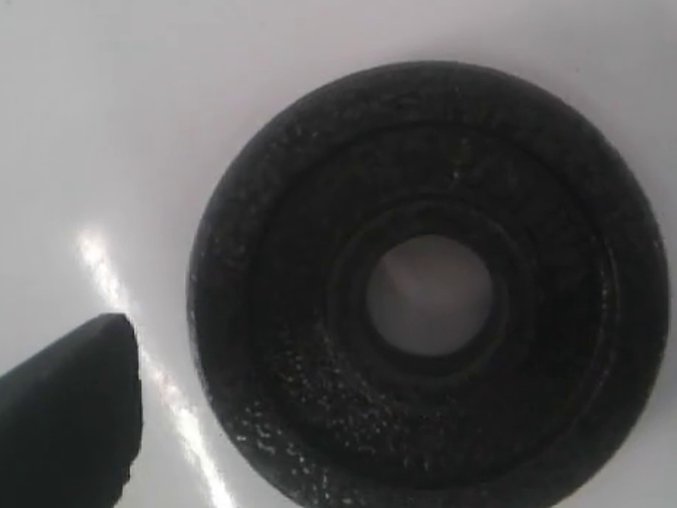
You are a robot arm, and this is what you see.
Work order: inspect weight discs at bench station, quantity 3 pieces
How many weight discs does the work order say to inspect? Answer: 3 pieces
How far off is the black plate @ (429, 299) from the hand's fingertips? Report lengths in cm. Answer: 3.1
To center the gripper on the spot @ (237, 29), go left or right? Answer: left
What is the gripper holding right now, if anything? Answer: Nothing
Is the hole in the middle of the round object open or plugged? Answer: The hole is open, with the pale surface showing through it.
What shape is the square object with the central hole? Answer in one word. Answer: Round
